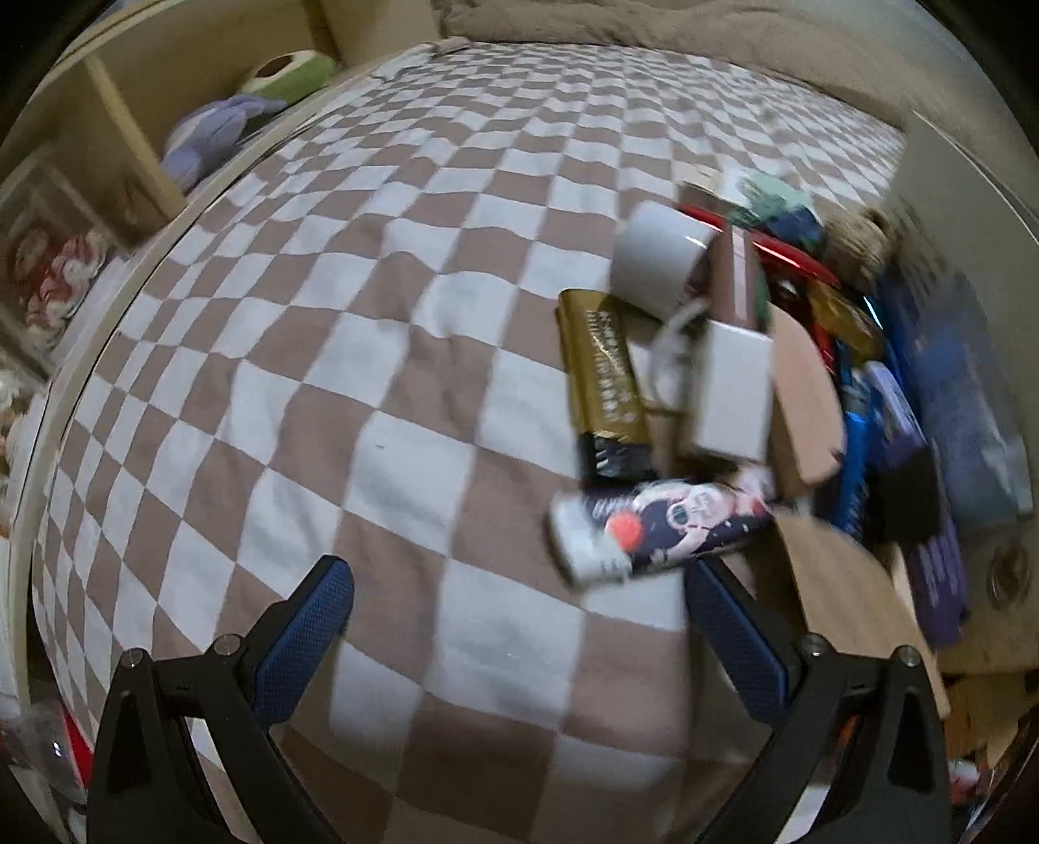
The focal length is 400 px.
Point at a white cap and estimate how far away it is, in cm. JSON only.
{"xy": [589, 552], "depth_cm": 10.3}
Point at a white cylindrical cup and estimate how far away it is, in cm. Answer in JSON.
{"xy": [658, 247], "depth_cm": 12.1}
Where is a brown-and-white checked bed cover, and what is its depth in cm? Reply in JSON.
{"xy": [337, 367], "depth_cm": 14.5}
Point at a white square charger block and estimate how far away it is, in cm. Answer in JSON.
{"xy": [730, 411], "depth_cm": 10.2}
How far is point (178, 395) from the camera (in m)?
0.150
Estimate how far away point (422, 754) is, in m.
0.084
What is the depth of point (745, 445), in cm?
9.9
